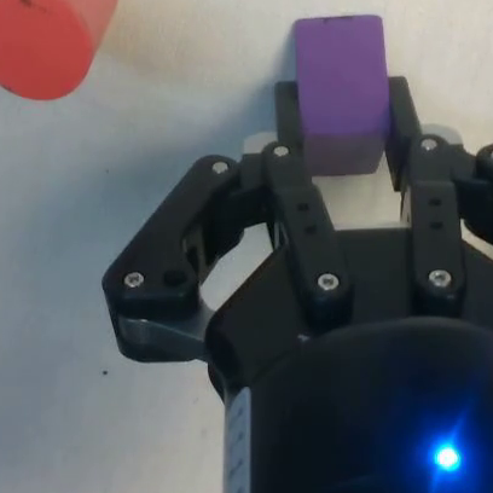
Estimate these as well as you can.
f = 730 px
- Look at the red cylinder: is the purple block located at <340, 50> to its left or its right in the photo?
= right
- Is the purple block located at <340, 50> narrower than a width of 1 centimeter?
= no
